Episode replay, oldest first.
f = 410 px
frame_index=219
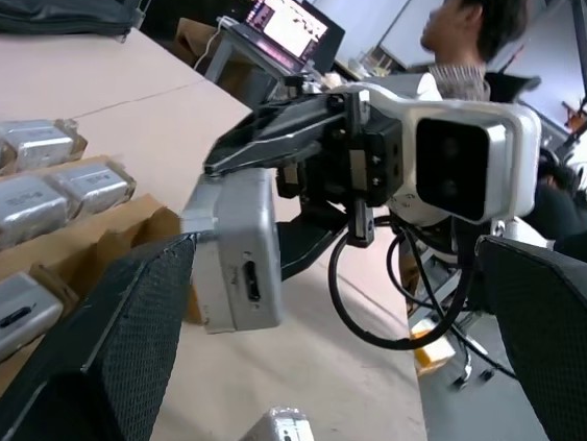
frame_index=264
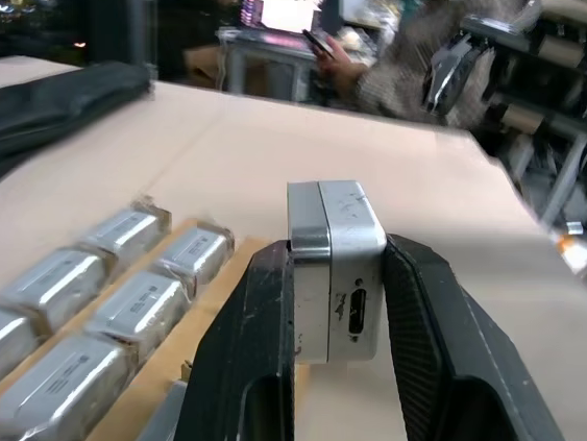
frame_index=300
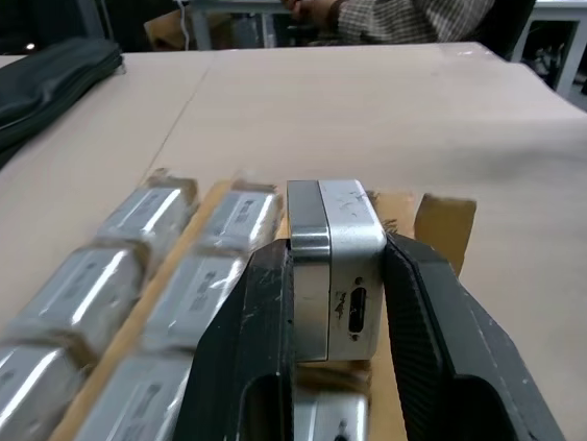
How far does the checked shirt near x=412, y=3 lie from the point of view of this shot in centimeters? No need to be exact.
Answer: 83 cm
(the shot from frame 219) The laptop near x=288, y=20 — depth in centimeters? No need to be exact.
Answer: 144 cm
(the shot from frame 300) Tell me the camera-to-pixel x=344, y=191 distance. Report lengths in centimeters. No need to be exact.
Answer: 11 cm
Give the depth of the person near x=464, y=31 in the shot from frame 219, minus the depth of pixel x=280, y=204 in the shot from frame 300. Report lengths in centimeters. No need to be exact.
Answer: 76 cm
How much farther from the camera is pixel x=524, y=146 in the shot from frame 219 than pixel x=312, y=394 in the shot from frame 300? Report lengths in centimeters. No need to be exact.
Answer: 4 cm
